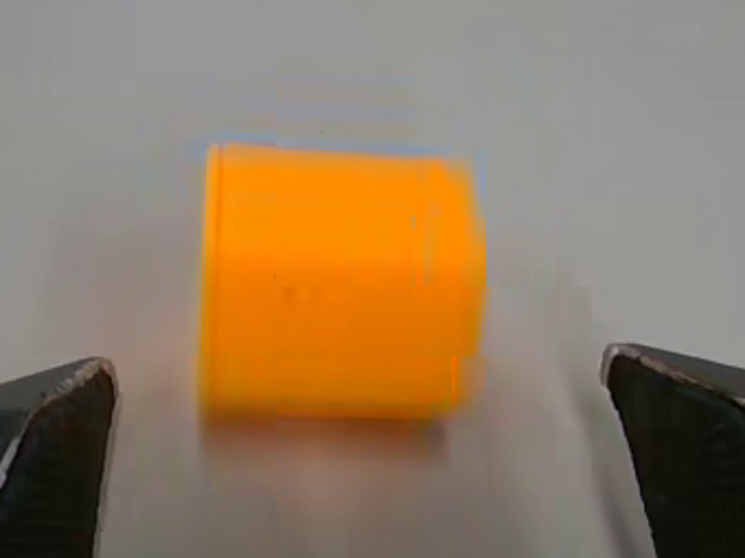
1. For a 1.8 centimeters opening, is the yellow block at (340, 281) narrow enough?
Nope.
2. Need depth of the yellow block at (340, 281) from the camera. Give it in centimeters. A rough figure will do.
From the viewpoint of this photo, the yellow block at (340, 281) is 10 centimeters away.
